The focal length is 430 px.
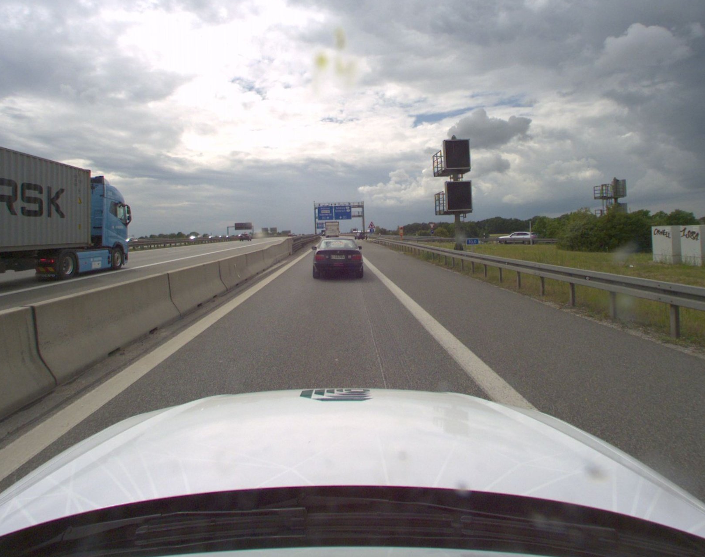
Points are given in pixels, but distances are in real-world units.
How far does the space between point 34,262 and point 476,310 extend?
42.1 feet

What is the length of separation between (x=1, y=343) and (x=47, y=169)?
1209cm

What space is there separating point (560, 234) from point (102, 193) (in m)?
35.5

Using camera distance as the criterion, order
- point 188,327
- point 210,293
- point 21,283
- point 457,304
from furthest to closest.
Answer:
point 21,283, point 210,293, point 457,304, point 188,327

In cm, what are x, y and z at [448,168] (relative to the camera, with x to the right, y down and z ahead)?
(524, -596, 2308)

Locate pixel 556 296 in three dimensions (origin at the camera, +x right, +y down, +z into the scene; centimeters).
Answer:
(462, 35, 1010)

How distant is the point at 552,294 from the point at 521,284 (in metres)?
1.75

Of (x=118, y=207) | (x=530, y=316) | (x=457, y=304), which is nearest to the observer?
(x=530, y=316)

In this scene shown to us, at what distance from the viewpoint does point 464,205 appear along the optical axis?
23.3 metres

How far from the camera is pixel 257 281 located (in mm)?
13455

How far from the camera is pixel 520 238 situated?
49649 mm

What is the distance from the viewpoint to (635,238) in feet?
107

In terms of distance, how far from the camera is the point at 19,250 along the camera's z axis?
12.0 metres

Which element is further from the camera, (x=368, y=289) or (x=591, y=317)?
(x=368, y=289)

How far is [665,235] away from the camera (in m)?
21.5

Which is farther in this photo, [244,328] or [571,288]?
[571,288]

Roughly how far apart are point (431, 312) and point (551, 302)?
3.26 meters

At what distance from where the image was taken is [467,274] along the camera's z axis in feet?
50.9

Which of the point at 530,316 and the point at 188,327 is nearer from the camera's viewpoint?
the point at 188,327

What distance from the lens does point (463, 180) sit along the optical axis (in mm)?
23149

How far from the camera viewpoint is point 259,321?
746 centimetres

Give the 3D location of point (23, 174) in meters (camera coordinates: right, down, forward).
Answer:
(-9.76, -3.02, 11.86)

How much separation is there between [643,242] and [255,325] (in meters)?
35.1
